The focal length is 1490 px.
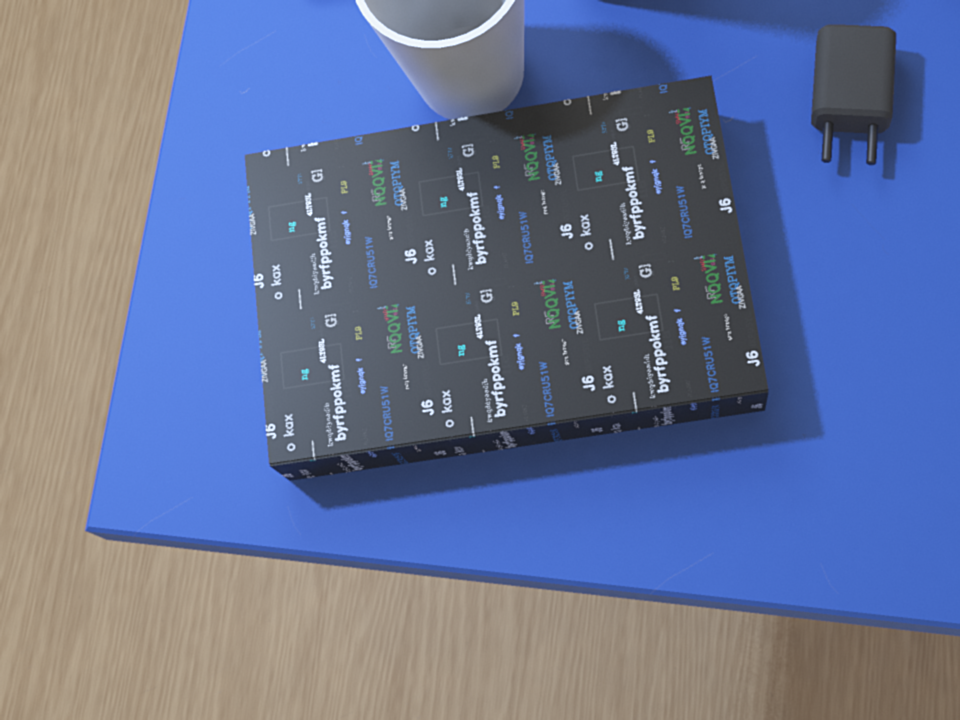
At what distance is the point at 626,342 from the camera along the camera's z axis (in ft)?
2.01

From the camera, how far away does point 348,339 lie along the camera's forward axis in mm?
631

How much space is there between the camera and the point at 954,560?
60.4 cm

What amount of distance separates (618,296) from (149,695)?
97.6 centimetres

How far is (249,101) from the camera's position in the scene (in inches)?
27.76

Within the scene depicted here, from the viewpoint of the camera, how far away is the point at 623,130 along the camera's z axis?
639 millimetres

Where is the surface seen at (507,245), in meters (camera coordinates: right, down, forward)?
(0.012, -0.049, 0.632)

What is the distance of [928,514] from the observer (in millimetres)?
610

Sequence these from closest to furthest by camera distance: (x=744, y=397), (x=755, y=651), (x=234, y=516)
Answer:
(x=744, y=397)
(x=234, y=516)
(x=755, y=651)

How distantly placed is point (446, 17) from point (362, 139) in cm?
7.7

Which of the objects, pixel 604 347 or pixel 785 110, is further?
pixel 785 110

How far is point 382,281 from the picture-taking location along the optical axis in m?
0.64

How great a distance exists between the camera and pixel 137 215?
1590 millimetres

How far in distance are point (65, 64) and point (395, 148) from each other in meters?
1.11

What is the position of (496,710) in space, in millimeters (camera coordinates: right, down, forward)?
(16, 329, 1398)

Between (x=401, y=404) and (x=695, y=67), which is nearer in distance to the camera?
(x=401, y=404)

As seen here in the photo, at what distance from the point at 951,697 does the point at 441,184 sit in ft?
3.00

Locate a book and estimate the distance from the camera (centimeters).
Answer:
[501,282], 62.8 centimeters
